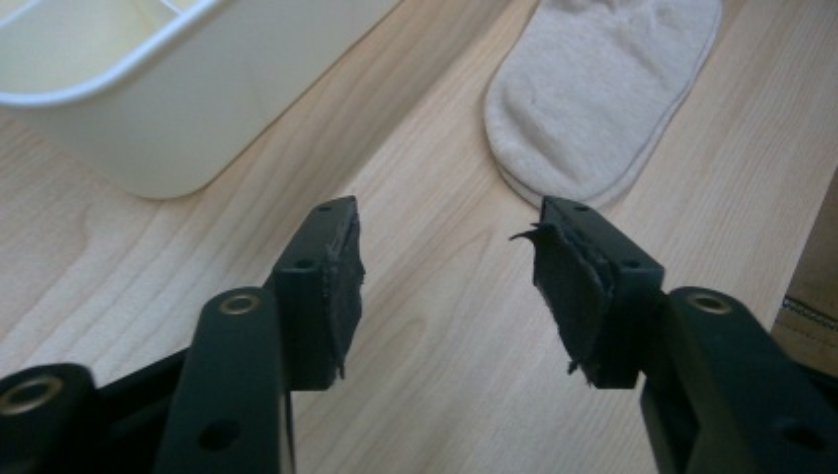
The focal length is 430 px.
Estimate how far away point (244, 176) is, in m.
0.180
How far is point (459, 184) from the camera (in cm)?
19.1
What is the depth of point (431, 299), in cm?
17.4
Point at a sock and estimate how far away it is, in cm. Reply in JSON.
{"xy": [605, 93], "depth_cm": 21.6}
